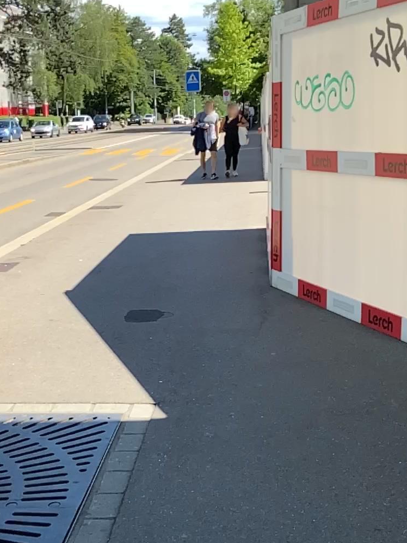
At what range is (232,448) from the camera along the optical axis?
12.3 feet

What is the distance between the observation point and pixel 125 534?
3005 mm

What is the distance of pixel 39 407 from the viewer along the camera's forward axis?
435 centimetres

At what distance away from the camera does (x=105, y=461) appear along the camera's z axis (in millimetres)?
3712

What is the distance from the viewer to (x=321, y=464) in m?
3.54

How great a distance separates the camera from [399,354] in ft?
16.4

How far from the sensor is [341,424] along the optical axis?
3.97 metres
